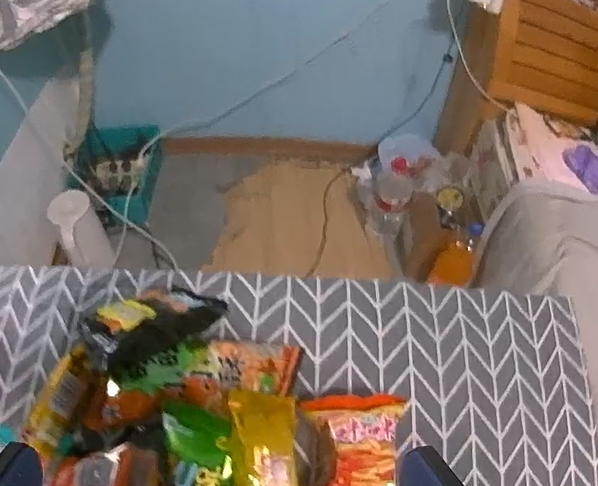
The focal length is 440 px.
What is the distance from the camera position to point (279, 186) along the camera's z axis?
1.440 meters

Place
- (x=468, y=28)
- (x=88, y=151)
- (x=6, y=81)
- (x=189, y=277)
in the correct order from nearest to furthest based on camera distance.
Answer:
1. (x=189, y=277)
2. (x=6, y=81)
3. (x=468, y=28)
4. (x=88, y=151)

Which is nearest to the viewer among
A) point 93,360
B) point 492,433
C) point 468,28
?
point 93,360

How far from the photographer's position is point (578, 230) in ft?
2.711

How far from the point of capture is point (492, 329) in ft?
1.258

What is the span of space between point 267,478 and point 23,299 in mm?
298

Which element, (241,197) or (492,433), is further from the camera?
(241,197)

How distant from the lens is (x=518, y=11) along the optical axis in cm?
90.1

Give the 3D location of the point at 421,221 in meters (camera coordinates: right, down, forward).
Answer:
(0.331, -0.066, 1.160)

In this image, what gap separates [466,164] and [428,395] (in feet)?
3.107

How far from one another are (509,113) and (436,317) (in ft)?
3.012

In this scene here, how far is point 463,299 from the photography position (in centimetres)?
40.0

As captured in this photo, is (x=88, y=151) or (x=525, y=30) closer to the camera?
(x=525, y=30)

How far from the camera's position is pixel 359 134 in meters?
1.466

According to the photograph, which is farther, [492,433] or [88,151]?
[88,151]

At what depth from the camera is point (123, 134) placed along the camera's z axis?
139.2cm

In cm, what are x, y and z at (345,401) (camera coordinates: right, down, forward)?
(3.6, 11.2, 30.1)

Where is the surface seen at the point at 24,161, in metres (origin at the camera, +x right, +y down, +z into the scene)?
(-0.697, -0.246, 0.978)

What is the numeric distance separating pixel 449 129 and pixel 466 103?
142 mm

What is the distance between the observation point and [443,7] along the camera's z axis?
3.566 feet

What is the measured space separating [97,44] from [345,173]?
905mm

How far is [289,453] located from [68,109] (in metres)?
1.337

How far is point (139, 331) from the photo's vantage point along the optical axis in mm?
279
